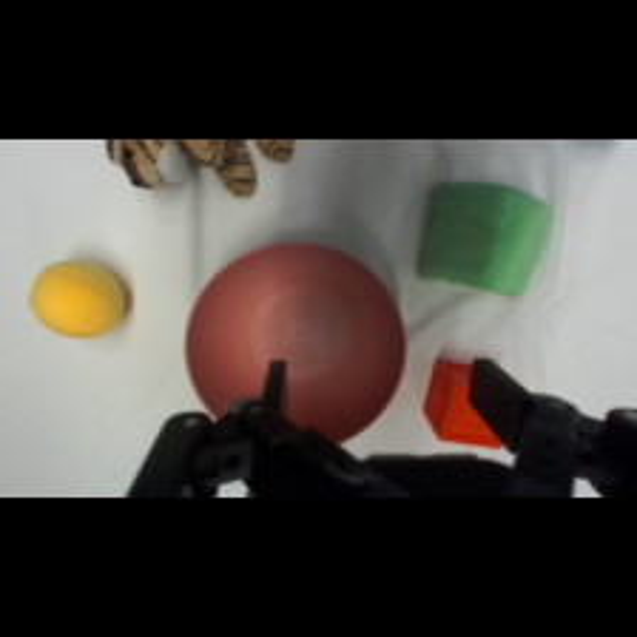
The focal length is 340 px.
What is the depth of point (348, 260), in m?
0.26
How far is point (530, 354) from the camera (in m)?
0.33
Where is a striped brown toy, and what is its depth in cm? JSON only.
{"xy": [200, 157], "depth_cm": 23.8}
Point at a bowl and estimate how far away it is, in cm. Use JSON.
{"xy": [297, 339], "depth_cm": 33.0}
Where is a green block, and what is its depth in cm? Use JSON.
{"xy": [484, 237], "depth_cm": 26.5}
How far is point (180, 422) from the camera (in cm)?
10.2
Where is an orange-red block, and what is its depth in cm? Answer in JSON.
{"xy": [459, 405], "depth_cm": 29.0}
